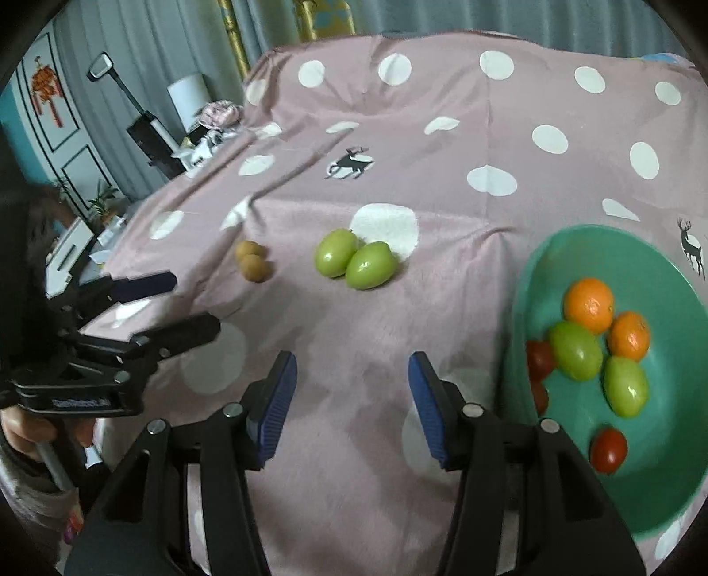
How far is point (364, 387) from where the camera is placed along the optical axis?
7.03 inches

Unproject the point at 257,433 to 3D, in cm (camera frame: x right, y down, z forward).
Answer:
(-2.9, 4.2, 6.7)

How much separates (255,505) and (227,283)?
0.697 ft

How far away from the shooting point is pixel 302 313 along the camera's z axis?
0.746 feet

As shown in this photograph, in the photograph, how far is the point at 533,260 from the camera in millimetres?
126

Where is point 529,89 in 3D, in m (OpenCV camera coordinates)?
(0.317, -0.365, 0.317)

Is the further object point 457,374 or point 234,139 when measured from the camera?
point 234,139

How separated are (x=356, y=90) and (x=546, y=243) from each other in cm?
51.0

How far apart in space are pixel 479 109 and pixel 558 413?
48.5 cm

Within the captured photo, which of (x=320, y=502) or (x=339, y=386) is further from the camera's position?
(x=339, y=386)

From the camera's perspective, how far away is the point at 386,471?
13.8 centimetres

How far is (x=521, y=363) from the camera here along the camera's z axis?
0.310 ft

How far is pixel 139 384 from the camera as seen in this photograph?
8.0 cm

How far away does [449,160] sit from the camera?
13.20 inches

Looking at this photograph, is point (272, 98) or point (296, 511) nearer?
point (296, 511)

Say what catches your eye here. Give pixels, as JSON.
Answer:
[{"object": "green bowl", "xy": [663, 478]}]

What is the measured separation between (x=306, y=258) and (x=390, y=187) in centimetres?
13.9

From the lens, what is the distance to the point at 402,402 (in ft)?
0.539
